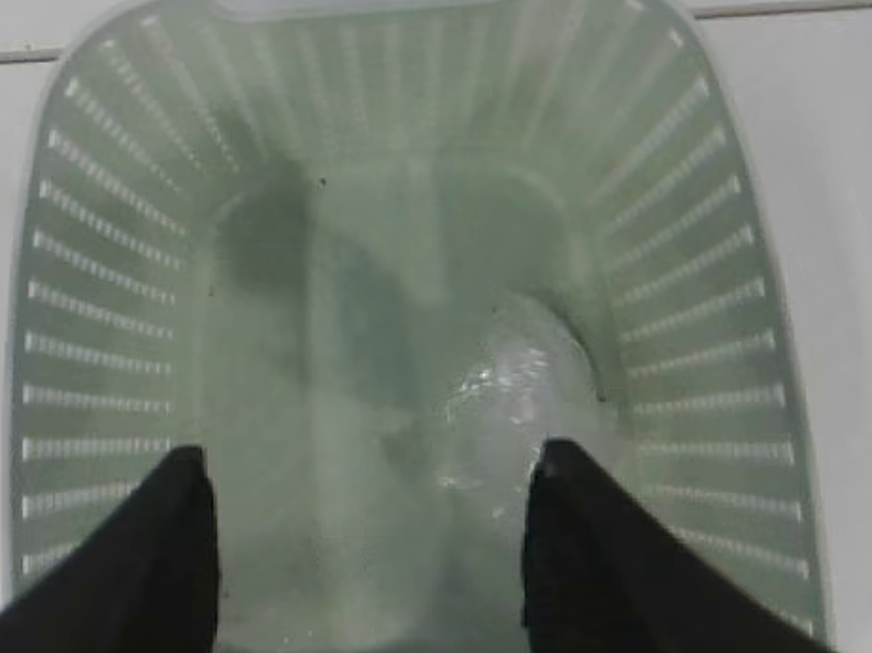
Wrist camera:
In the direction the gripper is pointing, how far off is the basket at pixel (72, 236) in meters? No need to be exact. 0.11 metres
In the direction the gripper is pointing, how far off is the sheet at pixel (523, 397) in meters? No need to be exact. 0.13 metres
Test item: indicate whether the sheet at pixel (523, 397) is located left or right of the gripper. right
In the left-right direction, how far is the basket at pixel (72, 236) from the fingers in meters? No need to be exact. left: 0.07 metres
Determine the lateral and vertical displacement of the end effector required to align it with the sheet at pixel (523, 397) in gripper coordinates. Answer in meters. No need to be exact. right: 0.05 metres, then down: 0.07 metres
